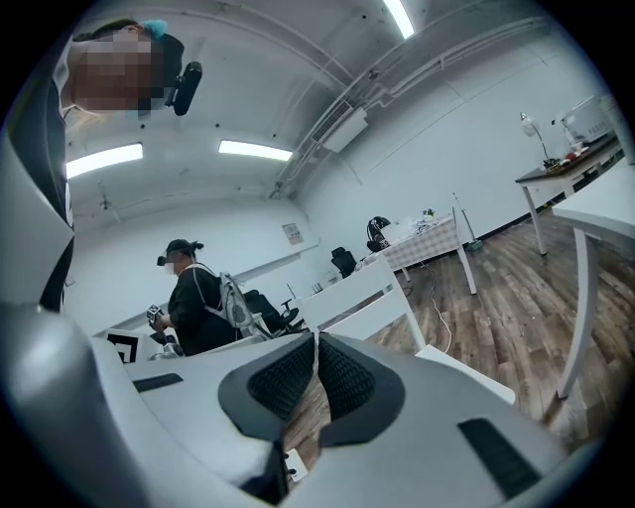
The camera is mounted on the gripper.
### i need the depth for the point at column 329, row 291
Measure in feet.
1.6 feet.

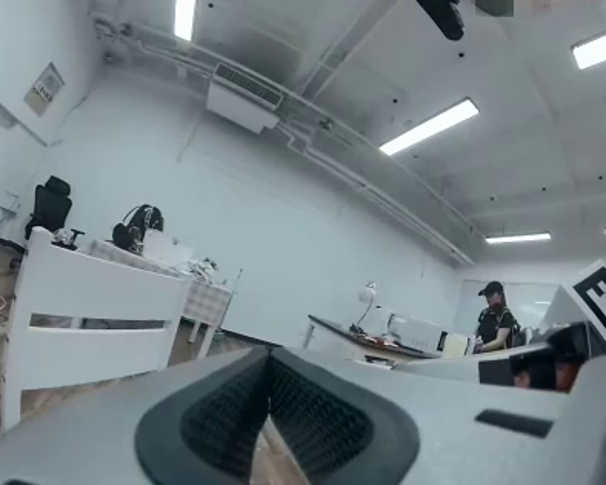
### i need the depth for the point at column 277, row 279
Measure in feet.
11.1 feet.

